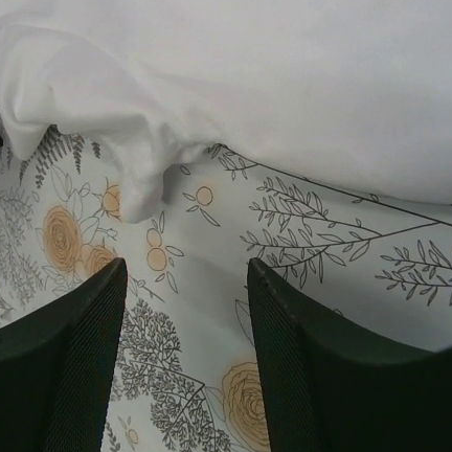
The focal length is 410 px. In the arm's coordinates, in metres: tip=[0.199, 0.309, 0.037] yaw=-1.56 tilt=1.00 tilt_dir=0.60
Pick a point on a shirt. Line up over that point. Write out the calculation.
Shirt: at (127, 116)
Where the gripper would land: (224, 259)
Gap right in the picture ≈ -0.023 m
Gap up in the picture ≈ 0.055 m
Picture right, in the arm's axes = (cos(yaw), sin(yaw)) = (cos(-1.56), sin(-1.56)) = (0.011, -1.000)
Picture up, in the arm's axes = (-sin(yaw), cos(yaw)) = (1.000, 0.011)
Move = gap right * picture right + gap up * picture up = -0.023 * (0.011, -1.000) + 0.055 * (1.000, 0.011) = (0.055, 0.024) m
Target = tip + move = (0.199, 0.309) + (0.055, 0.024) = (0.254, 0.333) m
Distance to move = sqrt(0.055^2 + 0.024^2) = 0.060 m
Lined up before the move (within 0.02 m)? 0.060 >= 0.02, so no
